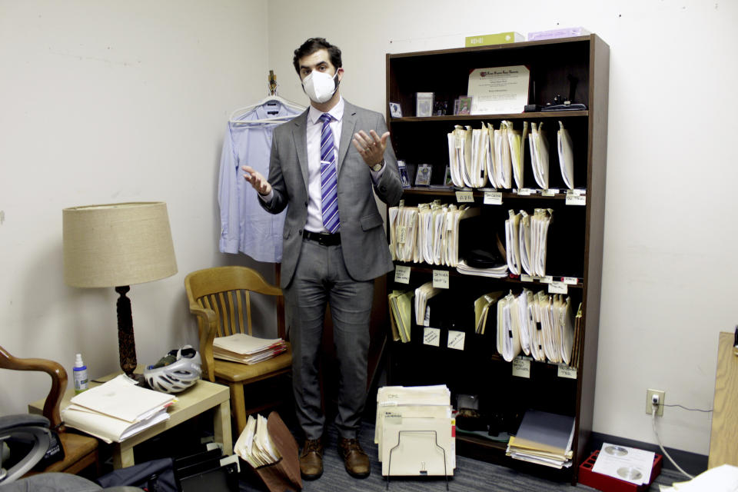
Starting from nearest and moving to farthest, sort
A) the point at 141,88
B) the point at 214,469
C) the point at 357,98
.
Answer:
the point at 214,469 → the point at 141,88 → the point at 357,98

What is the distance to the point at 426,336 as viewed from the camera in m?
2.60

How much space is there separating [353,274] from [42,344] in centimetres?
129

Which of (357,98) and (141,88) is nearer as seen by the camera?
(141,88)

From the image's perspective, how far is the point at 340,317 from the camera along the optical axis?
2.43 m

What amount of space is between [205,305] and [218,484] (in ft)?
3.26

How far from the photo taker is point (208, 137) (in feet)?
9.75

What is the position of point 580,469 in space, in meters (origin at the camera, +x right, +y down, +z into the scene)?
(0.88, 0.94, 2.33)

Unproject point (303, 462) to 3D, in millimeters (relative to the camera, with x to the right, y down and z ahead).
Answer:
(-285, 940, 2414)

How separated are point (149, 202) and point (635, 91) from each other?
86.3 inches

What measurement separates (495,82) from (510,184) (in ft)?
1.60

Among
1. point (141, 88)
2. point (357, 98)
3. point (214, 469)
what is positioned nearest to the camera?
point (214, 469)

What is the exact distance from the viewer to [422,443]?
7.72 feet

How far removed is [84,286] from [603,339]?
2.20m

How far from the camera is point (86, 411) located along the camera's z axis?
1949 millimetres

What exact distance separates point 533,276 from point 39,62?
7.06 feet

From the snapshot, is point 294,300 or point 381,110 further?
point 381,110

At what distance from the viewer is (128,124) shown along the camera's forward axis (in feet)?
8.32

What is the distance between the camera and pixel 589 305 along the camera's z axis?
88.8 inches

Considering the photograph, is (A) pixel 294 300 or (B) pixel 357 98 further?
(B) pixel 357 98

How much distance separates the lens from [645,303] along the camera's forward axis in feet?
8.02

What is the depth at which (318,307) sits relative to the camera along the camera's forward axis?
2.45 metres

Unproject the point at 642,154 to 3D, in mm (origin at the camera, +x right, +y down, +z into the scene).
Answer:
(1171, -394, 2381)
